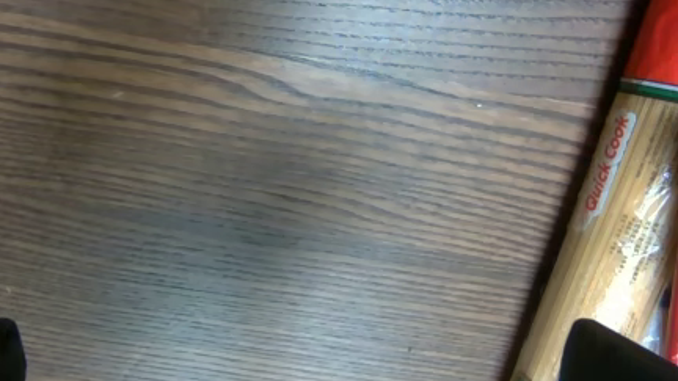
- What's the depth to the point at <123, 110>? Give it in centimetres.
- Approximately 19.5 centimetres
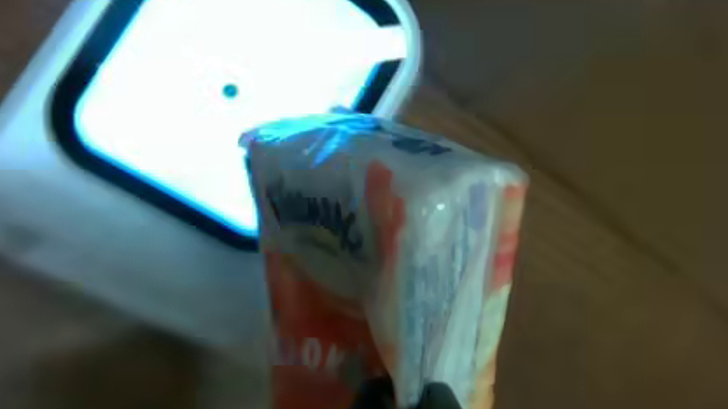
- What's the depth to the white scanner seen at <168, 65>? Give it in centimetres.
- Approximately 15.4 centimetres
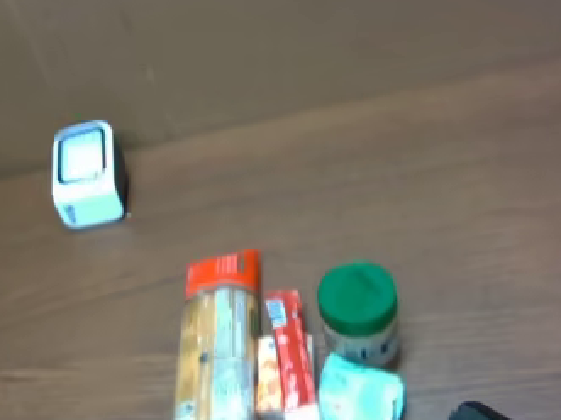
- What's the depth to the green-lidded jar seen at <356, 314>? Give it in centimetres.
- Approximately 46.8 centimetres
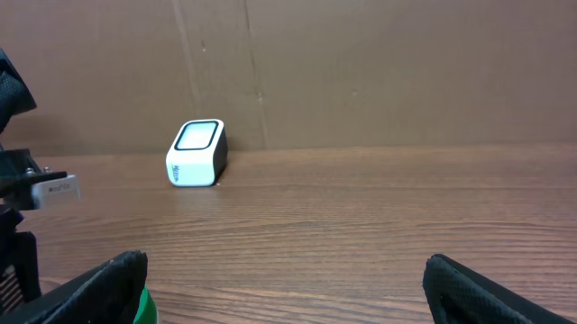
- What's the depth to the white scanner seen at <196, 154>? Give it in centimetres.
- Approximately 51.1 centimetres
